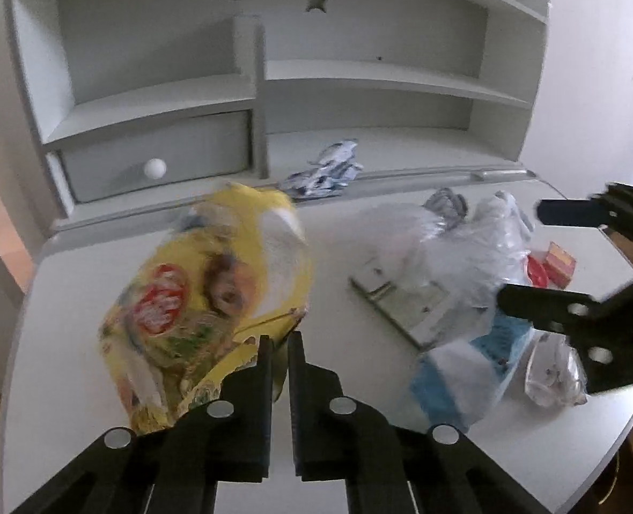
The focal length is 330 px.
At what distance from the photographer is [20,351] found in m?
0.175

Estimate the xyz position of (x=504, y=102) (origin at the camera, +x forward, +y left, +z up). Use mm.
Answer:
(426, -312, 246)

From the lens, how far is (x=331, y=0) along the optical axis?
0.369 meters

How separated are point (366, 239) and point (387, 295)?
8.0 centimetres

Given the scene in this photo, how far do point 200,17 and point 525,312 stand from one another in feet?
1.510

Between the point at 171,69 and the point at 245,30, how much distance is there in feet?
0.445

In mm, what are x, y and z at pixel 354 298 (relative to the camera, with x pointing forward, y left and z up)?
(257, -31, -32)

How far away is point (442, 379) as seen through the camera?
5.94 inches

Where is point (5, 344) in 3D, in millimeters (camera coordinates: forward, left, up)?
(406, 600, -173)

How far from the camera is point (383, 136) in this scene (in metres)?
0.516

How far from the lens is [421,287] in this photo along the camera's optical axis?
0.247 meters

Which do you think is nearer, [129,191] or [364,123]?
[129,191]

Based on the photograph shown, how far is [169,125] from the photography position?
30.1 cm

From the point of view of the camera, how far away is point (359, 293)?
261 mm

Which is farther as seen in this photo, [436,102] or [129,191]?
[436,102]

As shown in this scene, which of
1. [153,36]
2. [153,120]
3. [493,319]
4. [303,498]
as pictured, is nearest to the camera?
[303,498]

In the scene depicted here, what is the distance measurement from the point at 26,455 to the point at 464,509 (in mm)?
244

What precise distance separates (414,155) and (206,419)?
48.0 cm

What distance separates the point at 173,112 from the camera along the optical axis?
28.7 cm

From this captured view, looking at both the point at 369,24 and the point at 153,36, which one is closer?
the point at 153,36

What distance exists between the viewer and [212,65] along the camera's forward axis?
1.245ft

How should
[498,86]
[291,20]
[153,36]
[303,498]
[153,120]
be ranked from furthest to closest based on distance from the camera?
[498,86] > [291,20] > [153,36] > [153,120] > [303,498]

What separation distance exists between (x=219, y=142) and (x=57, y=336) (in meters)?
0.260
